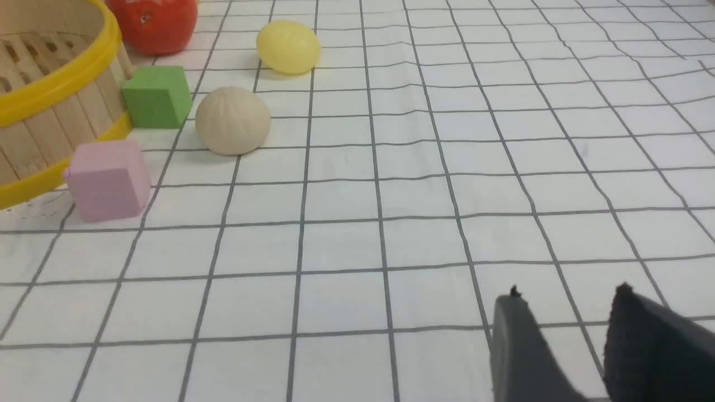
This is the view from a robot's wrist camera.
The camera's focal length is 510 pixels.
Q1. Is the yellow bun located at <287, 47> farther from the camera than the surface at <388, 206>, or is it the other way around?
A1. The yellow bun located at <287, 47>

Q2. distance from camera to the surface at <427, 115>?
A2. 15.6 inches

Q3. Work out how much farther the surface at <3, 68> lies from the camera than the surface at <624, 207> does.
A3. 3.4 inches

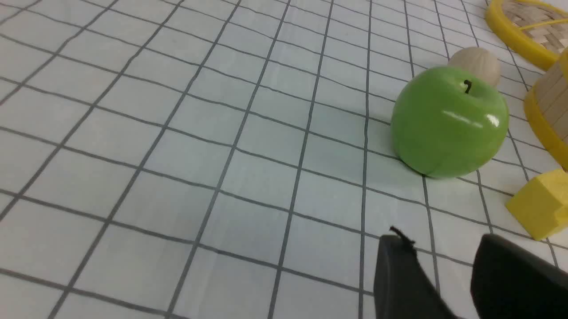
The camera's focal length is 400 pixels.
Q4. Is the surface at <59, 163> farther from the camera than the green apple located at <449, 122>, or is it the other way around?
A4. The green apple located at <449, 122>

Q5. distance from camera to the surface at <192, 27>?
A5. 14.0 inches

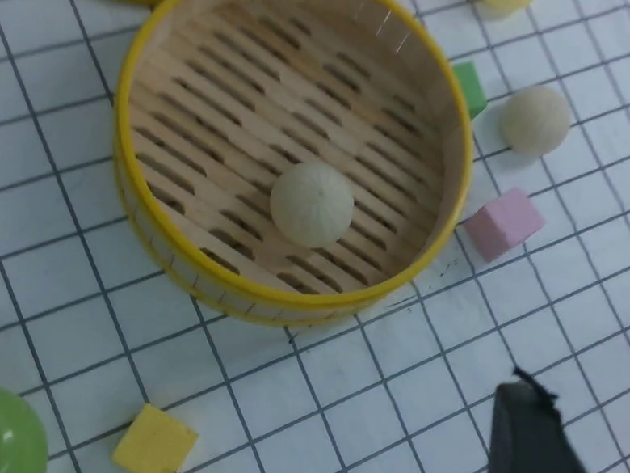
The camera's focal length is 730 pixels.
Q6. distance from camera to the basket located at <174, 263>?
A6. 17.2 inches

